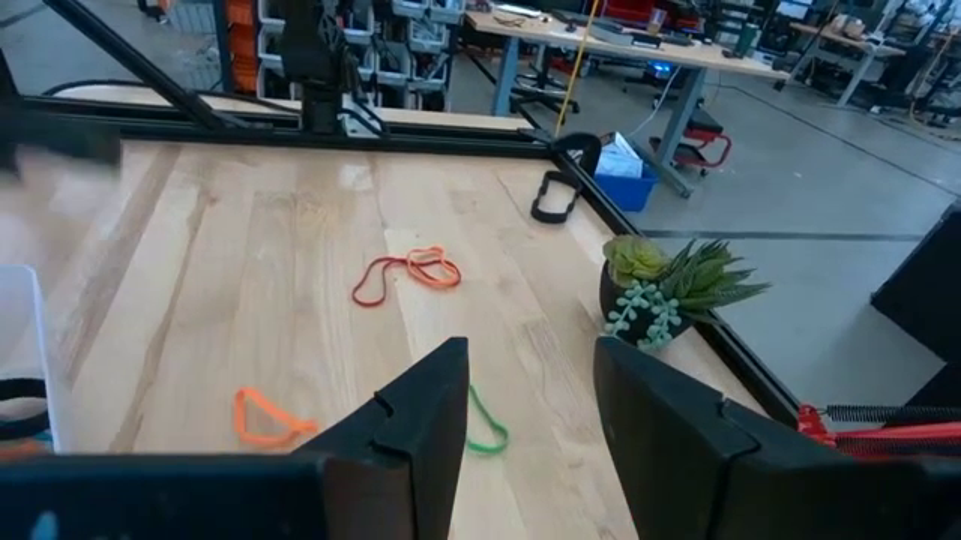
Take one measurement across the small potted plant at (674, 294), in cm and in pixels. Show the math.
Physical span ≈ 12.5 cm
Edges: (599, 290), (748, 298)
Span in pixels = √((748 − 599)² + (298 − 290)²) = 149 px
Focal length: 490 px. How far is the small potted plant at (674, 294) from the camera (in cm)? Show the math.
Depth = focal length × physical span / span in pixels = 490 × 12.5 / 149 = 41.1 cm
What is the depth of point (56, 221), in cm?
45.9
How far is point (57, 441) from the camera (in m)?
0.270
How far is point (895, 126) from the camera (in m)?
5.138
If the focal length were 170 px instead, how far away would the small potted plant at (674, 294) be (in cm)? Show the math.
Depth = focal length × physical span / span in pixels = 170 × 12.5 / 149 = 14.3 cm
